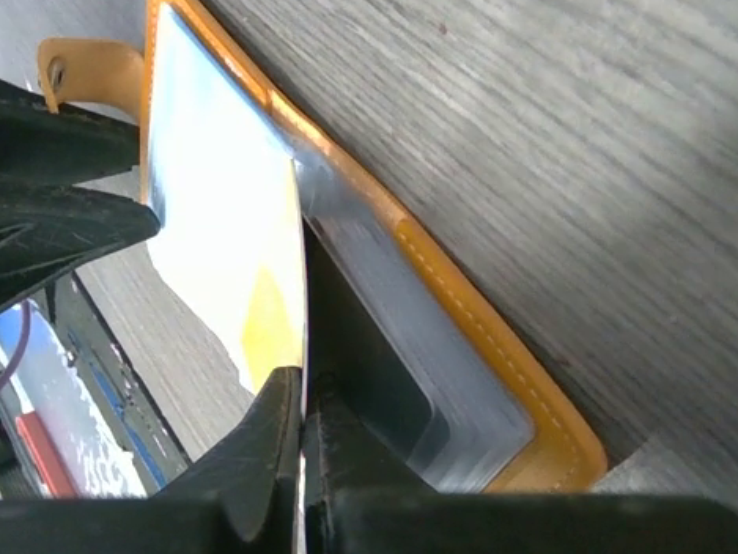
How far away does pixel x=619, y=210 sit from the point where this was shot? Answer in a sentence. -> It's about 9.9 cm away.
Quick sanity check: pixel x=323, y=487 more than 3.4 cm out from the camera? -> yes
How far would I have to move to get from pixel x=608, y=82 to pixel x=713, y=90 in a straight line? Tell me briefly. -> Straight line: 1.4 cm.
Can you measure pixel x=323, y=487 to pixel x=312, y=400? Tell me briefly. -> Around 4.1 cm.
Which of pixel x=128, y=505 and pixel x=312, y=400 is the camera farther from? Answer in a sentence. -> It's pixel x=312, y=400.
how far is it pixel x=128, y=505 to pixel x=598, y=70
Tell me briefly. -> Close to 8.4 cm.
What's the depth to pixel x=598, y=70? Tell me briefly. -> About 9.4 cm.
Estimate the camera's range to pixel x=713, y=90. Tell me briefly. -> Roughly 8.4 cm from the viewpoint.
